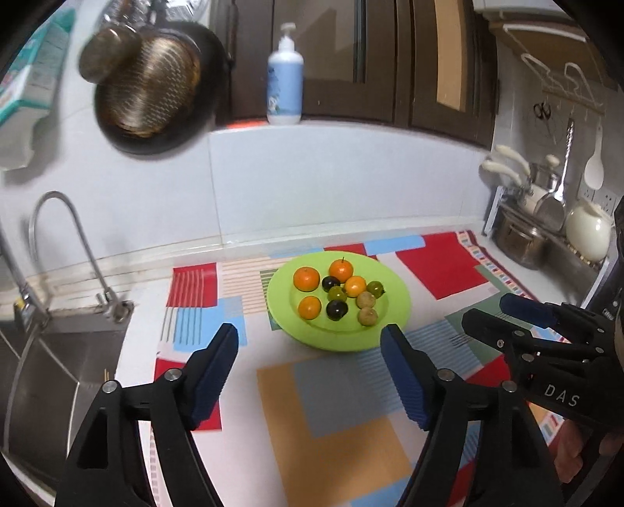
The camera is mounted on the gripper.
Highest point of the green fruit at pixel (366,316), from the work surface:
26 mm
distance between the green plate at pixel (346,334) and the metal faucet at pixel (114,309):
385 mm
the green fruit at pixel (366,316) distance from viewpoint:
311 mm
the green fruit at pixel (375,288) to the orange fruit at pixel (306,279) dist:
107 mm
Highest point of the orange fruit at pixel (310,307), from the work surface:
28 mm
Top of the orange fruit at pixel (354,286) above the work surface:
32 mm
